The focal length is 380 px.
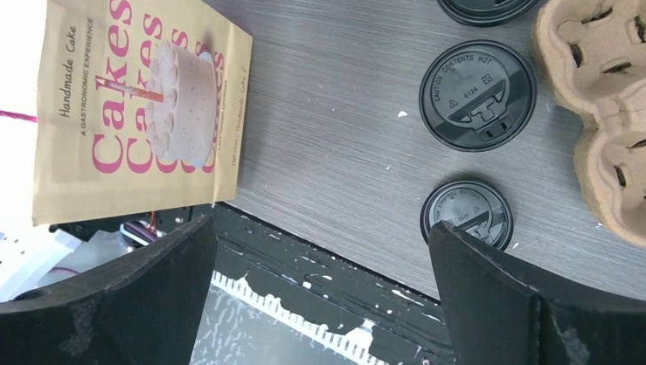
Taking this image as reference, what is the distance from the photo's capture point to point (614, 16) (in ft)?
0.973

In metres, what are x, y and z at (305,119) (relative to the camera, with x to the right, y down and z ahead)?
(-0.022, -0.079, 0.471)

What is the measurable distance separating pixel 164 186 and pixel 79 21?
0.160m

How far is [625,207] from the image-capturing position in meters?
0.309

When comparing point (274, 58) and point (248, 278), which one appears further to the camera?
point (248, 278)

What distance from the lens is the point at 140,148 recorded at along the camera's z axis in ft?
1.056

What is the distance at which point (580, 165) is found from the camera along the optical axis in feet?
0.985

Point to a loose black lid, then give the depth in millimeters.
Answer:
[467, 213], 398 millimeters

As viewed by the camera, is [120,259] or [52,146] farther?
[52,146]

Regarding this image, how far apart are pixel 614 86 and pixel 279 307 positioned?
45.8 cm

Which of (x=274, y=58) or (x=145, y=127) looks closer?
(x=145, y=127)

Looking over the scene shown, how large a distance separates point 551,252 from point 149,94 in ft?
1.360

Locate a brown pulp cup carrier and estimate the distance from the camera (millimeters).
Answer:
(628,95), 271 millimeters

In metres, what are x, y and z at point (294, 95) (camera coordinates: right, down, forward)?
(-0.036, -0.108, 0.471)

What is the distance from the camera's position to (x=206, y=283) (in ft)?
0.456

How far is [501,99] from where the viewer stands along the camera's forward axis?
29.0 cm

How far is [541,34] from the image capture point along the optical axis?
0.918 ft

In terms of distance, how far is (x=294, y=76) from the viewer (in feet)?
1.530

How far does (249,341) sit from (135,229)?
0.875ft
